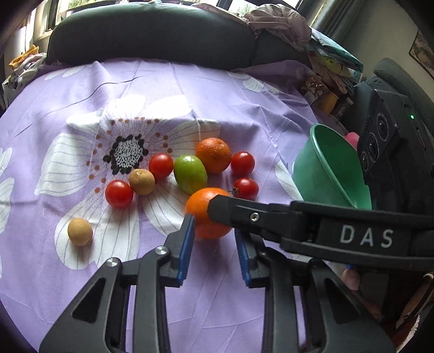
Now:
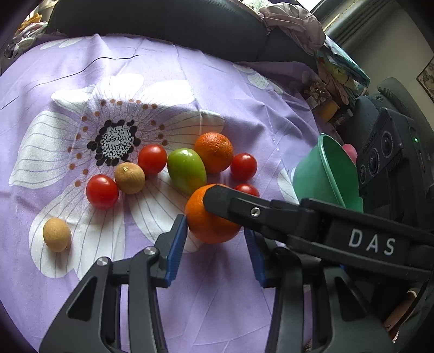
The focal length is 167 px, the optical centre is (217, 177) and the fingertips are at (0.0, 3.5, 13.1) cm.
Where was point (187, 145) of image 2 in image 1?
[189, 150]
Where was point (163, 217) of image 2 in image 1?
[172, 213]
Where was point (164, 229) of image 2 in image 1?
[173, 222]
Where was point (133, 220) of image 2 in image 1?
[146, 216]
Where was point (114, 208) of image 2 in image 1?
[129, 207]
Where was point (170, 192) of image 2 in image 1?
[177, 192]
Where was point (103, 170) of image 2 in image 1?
[119, 178]
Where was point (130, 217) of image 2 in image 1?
[143, 215]
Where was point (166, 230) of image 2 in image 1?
[175, 225]
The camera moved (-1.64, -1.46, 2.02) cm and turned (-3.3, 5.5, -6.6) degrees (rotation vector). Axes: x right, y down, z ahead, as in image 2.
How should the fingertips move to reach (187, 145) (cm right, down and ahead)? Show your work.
In image 1: (189, 150)
Lens distortion: small
Without the rotation = (189, 150) rotated by (3.3, -5.5, 6.6) degrees = (176, 135)
Disparity in x = 176 - 187 = -11 px
Pixels from centre = 176 - 217 = -41 px
Depth = (focal length · move right - pixels from centre · move ahead) / disparity = (167 · (-1.64) - (-41) · 2.02) / (-11) = (-273.88 - (-82.82)) / (-11) = -191.06 / (-11) = 17.4 cm
Right of the camera ≈ -3.3 cm
Down from the camera ≈ -3.5 cm
Offset = (right, down, depth) - fingertips = (-3.3, -3.5, 17.4) - (0.0, 3.5, 13.1) = (-3.3, -7.0, 4.3) cm
Between the fingers? no
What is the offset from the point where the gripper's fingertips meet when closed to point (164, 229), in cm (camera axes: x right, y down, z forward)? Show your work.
In image 1: (173, 222)
Lens distortion: small
Without the rotation = (173, 222) rotated by (3.3, -5.5, 6.6) degrees = (152, 207)
Disparity in y = 207 - 229 = -22 px
Pixels from centre = 207 - 177 = 30 px
Depth = (focal length · move down - pixels from centre · move ahead) / disparity = (167 · (-1.46) - 30 · 2.02) / (-22) = (-243.82 - 60.6) / (-22) = -304.42 / (-22) = 13.8 cm
Right of the camera ≈ -4.8 cm
Down from the camera ≈ 4.6 cm
Offset = (right, down, depth) - fingertips = (-4.8, 4.6, 13.8) - (0.0, 3.5, 13.1) = (-4.8, 1.1, 0.7) cm
Between the fingers? maybe
